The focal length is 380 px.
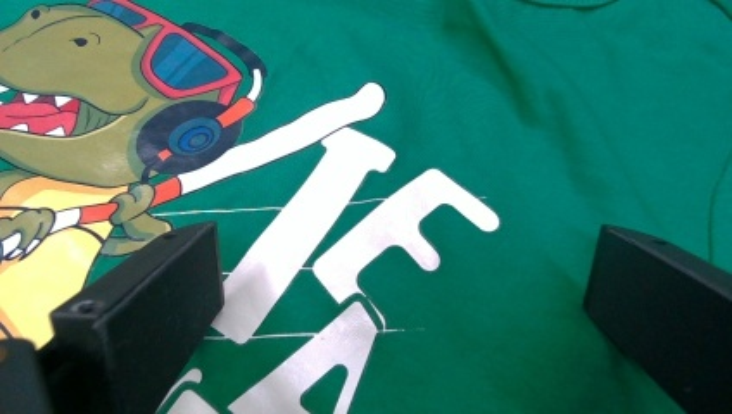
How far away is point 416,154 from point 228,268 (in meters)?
0.072

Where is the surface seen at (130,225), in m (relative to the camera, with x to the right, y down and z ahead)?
(-0.073, 0.006, 0.116)

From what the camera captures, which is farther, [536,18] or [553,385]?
[536,18]

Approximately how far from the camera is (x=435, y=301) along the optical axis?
0.363 ft

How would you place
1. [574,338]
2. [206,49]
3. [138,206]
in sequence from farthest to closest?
[206,49] → [138,206] → [574,338]

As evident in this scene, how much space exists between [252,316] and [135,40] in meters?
0.123

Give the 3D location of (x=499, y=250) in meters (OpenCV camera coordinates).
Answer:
(0.042, 0.014, 0.117)

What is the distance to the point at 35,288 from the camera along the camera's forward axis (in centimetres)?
10.7

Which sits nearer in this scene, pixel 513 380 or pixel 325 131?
pixel 513 380

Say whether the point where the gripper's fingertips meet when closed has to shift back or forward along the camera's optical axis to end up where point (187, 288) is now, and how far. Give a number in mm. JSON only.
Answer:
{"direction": "back", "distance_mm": 43}

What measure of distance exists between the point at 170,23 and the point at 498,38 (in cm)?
13.4

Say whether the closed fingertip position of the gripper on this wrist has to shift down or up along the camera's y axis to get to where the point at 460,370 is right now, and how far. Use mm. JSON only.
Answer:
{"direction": "down", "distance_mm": 38}

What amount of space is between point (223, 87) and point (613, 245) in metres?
0.133

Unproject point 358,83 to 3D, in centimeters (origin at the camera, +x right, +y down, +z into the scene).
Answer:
(-0.3, -4.7, 14.3)

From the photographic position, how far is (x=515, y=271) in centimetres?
11.4

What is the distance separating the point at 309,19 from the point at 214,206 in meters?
0.088

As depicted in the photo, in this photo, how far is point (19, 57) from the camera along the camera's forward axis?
0.480 ft

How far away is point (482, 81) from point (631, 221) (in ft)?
0.230

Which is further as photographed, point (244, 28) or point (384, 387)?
point (244, 28)

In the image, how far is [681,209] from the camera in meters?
0.122

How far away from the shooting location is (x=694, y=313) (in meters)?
0.062

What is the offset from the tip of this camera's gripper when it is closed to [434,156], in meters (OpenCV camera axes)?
(0.015, -0.024, 0.019)

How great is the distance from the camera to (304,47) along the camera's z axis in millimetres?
148

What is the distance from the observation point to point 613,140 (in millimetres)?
132

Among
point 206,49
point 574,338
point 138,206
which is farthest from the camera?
point 206,49

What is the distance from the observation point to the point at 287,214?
0.120m

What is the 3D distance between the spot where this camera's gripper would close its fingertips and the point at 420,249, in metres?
0.011
